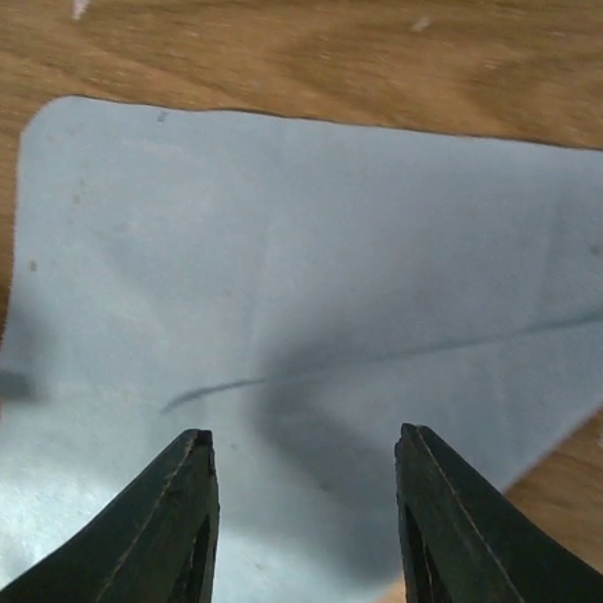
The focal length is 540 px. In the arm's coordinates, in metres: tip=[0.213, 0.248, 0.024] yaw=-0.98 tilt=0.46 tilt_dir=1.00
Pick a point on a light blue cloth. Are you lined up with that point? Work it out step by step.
Light blue cloth: at (354, 281)
Spot straight below the gripper: (320, 432)
Offset right in the image: about 0.006 m
Offset up in the image: about 0.031 m
Image right, in the arm's axes = (cos(yaw), sin(yaw)) = (cos(-0.98), sin(-0.98)) = (0.557, -0.830)
Image up, in the arm's axes = (-sin(yaw), cos(yaw)) = (0.830, 0.557)
Move = offset right * image right + offset up * image up = 0.006 * (0.557, -0.830) + 0.031 * (0.830, 0.557) = (0.029, 0.012) m
New position = tip + move = (0.213, 0.248) + (0.029, 0.012) = (0.242, 0.260) m
Distance to move = sqrt(0.029^2 + 0.012^2) = 0.031 m
Lined up (within 0.02 m)? 0.031 >= 0.02, so no
